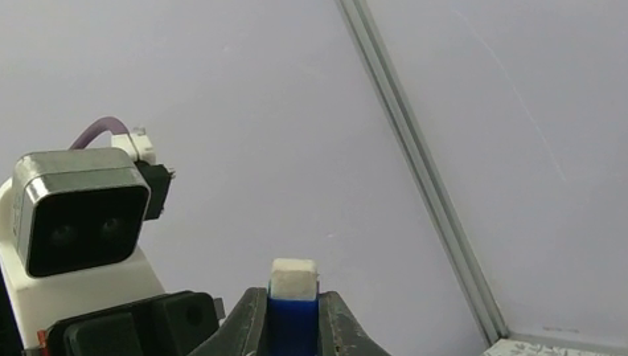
**Question:** Tell me: the spot at [132, 266] or the spot at [325, 238], which is nearer the camera?
**Answer:** spot at [132, 266]

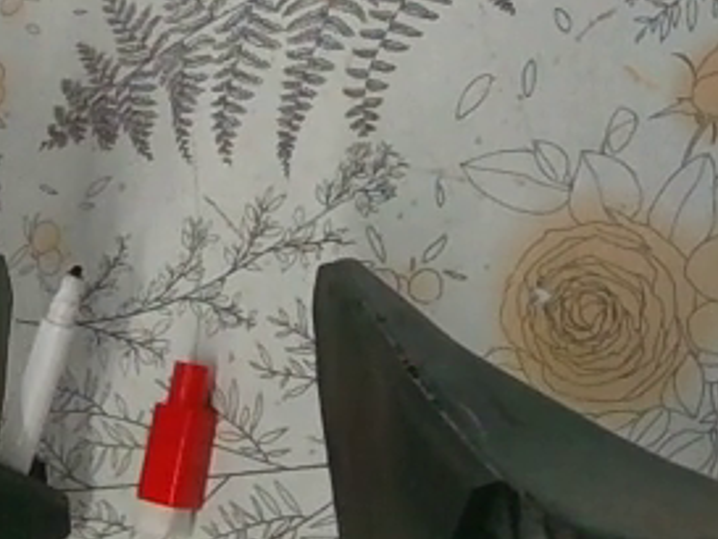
**Question:** Tell me: the spot at [432, 351] or the spot at [240, 224], which is nearer the camera?
**Answer:** spot at [432, 351]

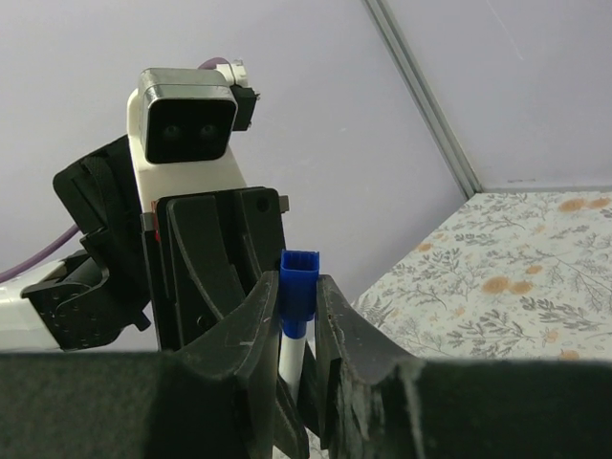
**Question:** Tell me: the spot at [45, 442] or the spot at [73, 146], which is nearer the camera?
**Answer:** spot at [45, 442]

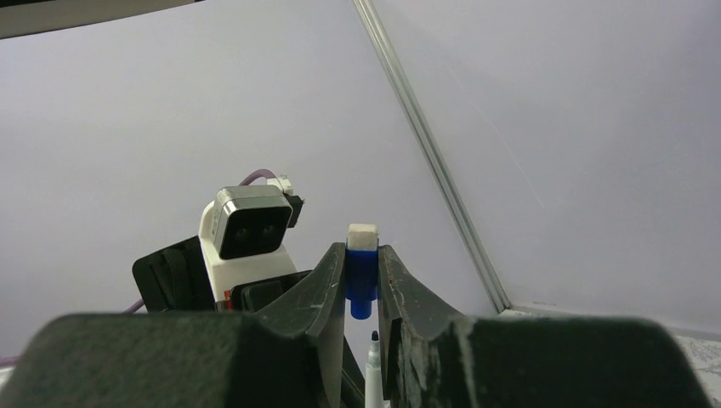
**Question:** Tell me: the spot at [35, 49] or the spot at [411, 184], which is nearer the camera?
**Answer:** spot at [35, 49]

